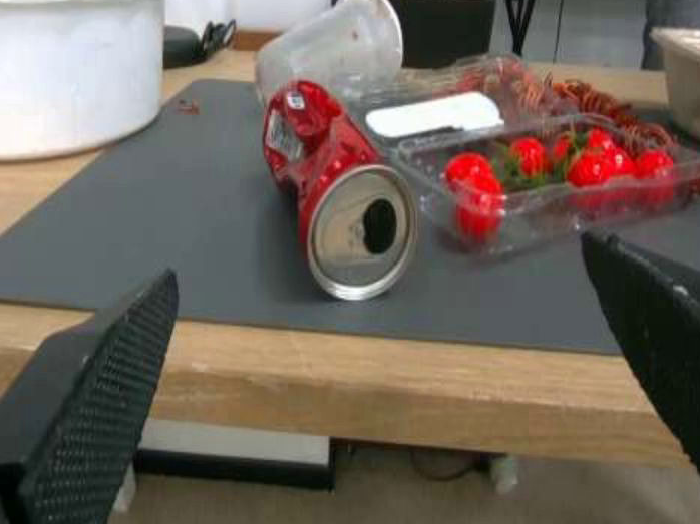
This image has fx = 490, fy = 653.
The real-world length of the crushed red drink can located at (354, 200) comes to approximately 13.3 centimetres.
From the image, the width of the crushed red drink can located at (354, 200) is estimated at 4.4 centimetres.
